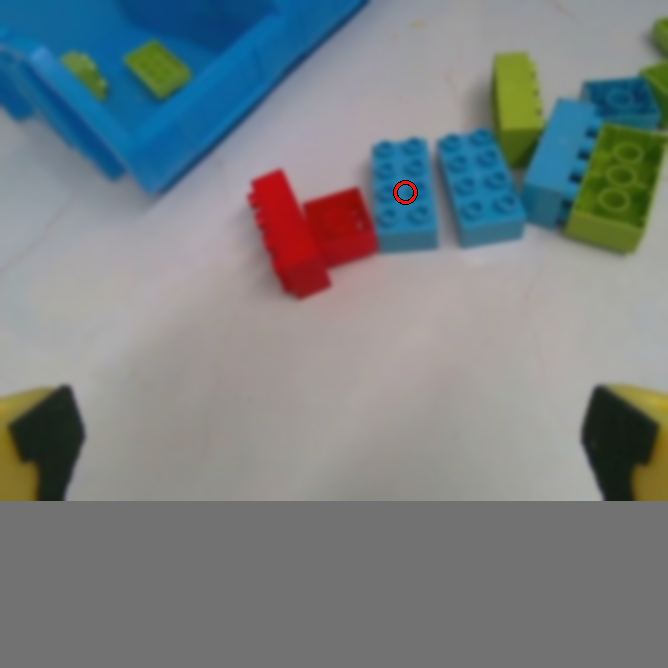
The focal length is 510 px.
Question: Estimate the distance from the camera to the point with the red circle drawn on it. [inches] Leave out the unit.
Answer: 10.6

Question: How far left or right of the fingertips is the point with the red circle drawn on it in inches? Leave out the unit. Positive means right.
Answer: +1.7

